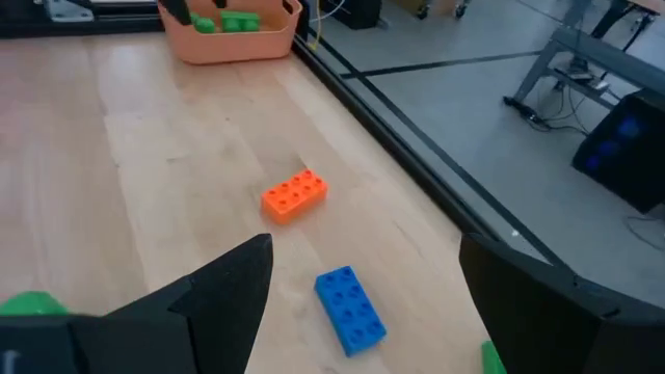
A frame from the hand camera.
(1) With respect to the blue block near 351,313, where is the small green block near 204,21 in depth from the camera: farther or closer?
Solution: Farther
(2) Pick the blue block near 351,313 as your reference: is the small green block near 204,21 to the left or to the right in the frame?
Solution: Left
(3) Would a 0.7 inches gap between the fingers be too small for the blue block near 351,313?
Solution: Yes
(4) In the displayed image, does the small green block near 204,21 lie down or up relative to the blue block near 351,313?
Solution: Up
